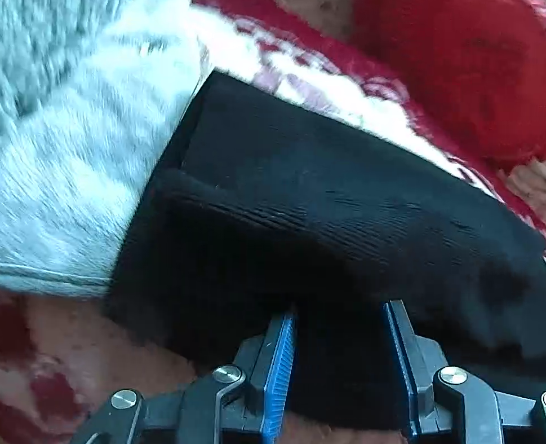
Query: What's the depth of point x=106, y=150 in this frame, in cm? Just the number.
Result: 13.3
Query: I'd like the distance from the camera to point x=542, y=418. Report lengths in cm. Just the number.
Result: 5.0
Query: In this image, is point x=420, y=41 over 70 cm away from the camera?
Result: no
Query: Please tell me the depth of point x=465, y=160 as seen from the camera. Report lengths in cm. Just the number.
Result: 35.6
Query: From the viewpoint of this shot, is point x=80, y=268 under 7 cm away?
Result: no
